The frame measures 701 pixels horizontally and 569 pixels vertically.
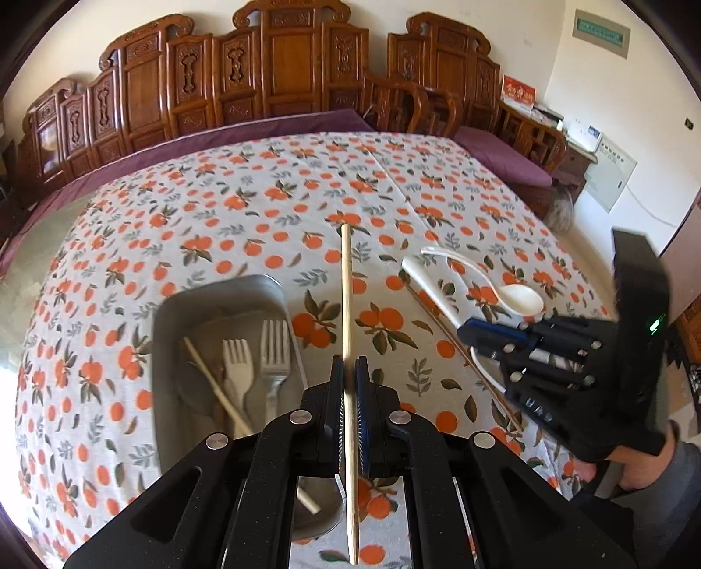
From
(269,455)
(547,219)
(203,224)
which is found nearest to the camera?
(269,455)

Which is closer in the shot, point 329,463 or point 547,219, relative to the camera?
point 329,463

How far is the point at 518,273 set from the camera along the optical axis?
0.335 meters

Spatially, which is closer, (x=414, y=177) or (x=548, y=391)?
(x=548, y=391)

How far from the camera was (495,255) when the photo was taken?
352mm

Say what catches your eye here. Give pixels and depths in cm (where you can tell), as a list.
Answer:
- wooden chopstick (347,302)
- tablecloth (272,206): 37.1 cm
- grey bin (163,333): 19.6 cm

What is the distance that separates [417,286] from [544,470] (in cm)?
25.7

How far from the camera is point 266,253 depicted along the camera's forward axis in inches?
12.33

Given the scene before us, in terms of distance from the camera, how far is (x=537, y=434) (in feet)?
0.660

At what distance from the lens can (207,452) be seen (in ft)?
0.197

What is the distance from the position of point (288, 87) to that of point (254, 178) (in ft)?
2.840

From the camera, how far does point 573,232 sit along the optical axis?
1.300 m

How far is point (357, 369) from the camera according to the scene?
0.109m

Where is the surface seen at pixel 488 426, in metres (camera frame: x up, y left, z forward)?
(-0.121, -0.130, 0.210)

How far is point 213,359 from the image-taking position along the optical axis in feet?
0.742

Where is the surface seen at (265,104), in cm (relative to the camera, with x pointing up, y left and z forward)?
(85.3, 37.3, 92.3)

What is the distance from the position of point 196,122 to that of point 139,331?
3.730 ft

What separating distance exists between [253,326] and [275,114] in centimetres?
113.4
